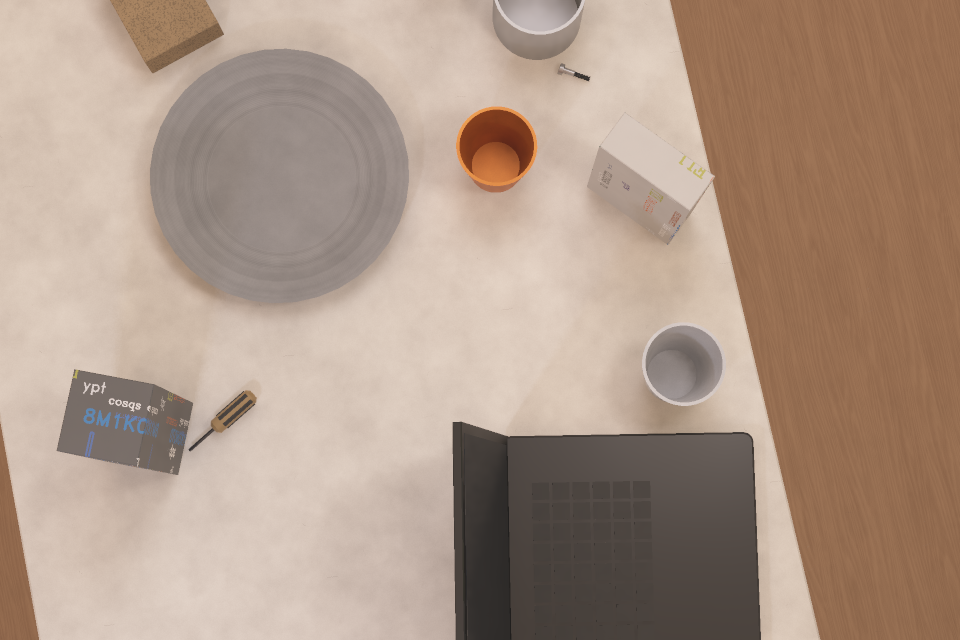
Less than 1 m between the lens and the surface at x=836, y=383?
A) No
B) Yes
Answer: A) No
Give an estimate of the distance between the cup @ x=683, y=364 and the box @ x=647, y=178.
A) 0.13 m
B) 0.39 m
C) 0.08 m
D) 0.23 m
Answer: D) 0.23 m
From the surface at x=587, y=506, how far is the surface at x=277, y=220?
A) 0.67 m
B) 1.83 m
C) 0.40 m
D) 1.11 m
Answer: C) 0.40 m
Report the depth value at the cup @ x=683, y=364.
A) 3.07 m
B) 1.64 m
Answer: B) 1.64 m
What's the z-distance of the box @ x=647, y=178 from the camera?
A) 1.49 m
B) 0.79 m
Answer: A) 1.49 m
What is the distance between the camera and the surface at x=277, y=220?
A) 1.66 m
B) 1.01 m
Answer: A) 1.66 m
What's the depth of the surface at x=541, y=20 in this frame?
A) 0.39 m
B) 1.68 m
C) 0.81 m
Answer: B) 1.68 m
How far is the surface at x=541, y=20 from the surface at x=690, y=151?
A) 0.05 m
B) 0.12 m
C) 0.19 m
D) 0.08 m
Answer: C) 0.19 m
